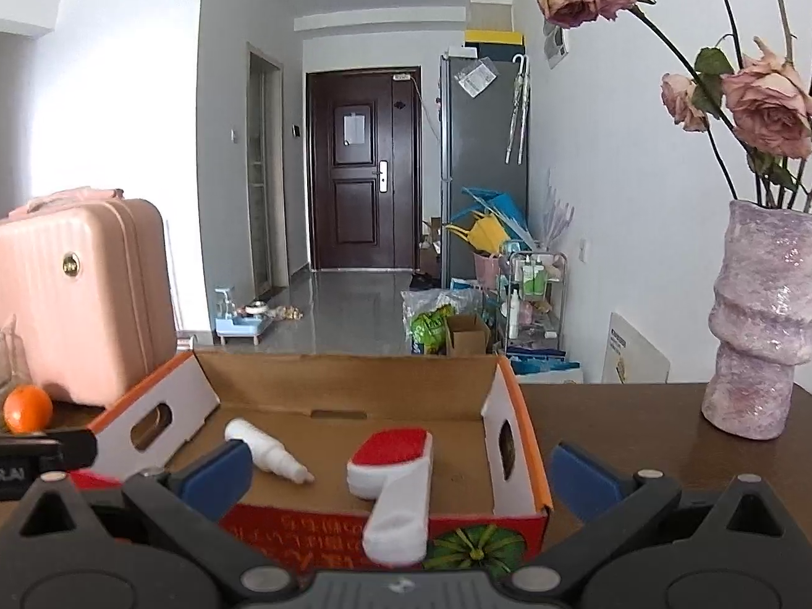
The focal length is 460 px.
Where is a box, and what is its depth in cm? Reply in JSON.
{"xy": [468, 337], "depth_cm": 217.5}
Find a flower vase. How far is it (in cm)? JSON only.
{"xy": [770, 284], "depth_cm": 32.7}
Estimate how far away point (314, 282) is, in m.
4.310
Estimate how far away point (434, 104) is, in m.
4.090
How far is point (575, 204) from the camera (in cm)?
175.7
